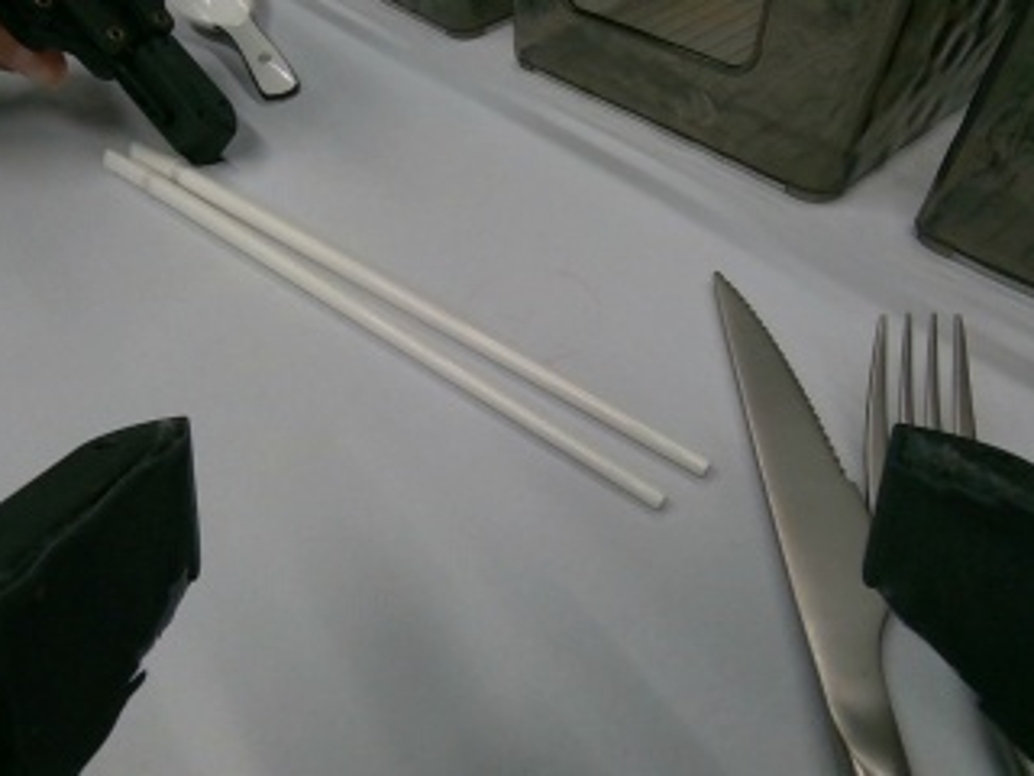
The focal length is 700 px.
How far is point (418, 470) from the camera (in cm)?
17.8
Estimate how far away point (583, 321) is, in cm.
20.1
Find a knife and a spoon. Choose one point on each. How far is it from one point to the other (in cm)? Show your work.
Knife: at (819, 509), depth ≈ 15.6 cm
Spoon: at (266, 56), depth ≈ 31.0 cm
Offset across the image ≈ 24.0 cm
Depth offset = 31.0 - 15.6 = 15.4 cm
Distance = √(offset across the image² + depth offset²) = √(24.0² + 15.4²) = 28.5 cm
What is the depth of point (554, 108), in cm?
27.1
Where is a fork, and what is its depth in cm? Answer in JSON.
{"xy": [932, 402], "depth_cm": 16.9}
